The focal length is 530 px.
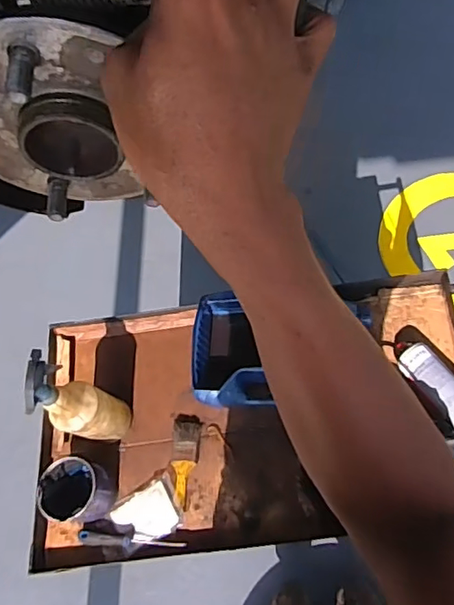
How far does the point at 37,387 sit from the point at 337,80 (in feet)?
6.03

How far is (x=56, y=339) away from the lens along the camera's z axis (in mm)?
1108

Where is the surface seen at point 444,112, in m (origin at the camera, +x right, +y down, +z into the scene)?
(0.872, -0.763, 2.025)

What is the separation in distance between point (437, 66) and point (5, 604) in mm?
2561

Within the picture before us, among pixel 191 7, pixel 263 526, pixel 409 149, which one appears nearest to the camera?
pixel 191 7

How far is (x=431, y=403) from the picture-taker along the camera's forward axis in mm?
883

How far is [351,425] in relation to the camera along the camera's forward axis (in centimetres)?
30.9

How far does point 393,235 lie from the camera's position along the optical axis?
1.92 metres

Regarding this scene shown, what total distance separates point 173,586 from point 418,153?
1.74 meters

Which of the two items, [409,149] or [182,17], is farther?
[409,149]

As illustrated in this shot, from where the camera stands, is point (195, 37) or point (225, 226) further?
point (225, 226)

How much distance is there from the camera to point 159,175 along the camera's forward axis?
9.55 inches

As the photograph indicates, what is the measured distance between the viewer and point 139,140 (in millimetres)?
241

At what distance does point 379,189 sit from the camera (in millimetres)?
1989

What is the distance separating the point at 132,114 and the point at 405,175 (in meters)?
1.96

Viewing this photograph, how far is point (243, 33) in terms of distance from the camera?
22.4cm

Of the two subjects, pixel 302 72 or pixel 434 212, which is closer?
pixel 302 72

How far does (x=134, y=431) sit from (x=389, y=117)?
1608 mm

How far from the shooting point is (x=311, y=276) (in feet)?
0.88

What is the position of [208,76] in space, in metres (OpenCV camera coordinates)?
(-0.007, -0.094, 0.223)

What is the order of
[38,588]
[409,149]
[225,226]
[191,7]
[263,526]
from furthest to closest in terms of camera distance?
[409,149]
[38,588]
[263,526]
[225,226]
[191,7]

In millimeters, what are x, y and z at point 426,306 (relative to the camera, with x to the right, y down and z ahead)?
(396, 7, 1010)

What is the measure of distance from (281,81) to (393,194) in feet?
6.12
